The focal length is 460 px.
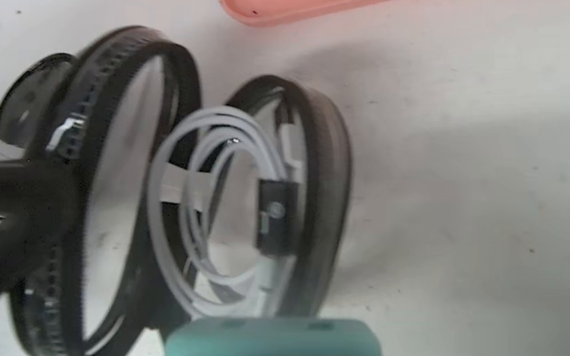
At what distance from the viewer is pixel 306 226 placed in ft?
0.444

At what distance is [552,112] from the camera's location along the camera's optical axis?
0.581 ft

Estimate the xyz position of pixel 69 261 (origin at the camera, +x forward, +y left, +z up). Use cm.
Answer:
(12.5, 5.8, -2.0)

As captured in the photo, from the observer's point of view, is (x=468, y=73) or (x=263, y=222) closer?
(x=263, y=222)

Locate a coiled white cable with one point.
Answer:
[226,202]

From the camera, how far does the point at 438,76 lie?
200 millimetres

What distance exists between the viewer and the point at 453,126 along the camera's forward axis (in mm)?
192

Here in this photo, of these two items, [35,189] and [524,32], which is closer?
[35,189]

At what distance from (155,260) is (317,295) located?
0.067 m

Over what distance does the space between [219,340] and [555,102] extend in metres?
0.159

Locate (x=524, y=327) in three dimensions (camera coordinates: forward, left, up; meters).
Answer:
(0.167, -0.083, -0.047)

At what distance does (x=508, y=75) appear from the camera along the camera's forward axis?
0.613 ft

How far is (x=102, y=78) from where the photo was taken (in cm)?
12.4

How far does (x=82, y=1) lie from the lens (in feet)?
1.104

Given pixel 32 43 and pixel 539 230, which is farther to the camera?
pixel 32 43

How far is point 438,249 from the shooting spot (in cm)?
18.5

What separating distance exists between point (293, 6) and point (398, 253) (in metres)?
0.132

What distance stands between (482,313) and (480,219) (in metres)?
0.032
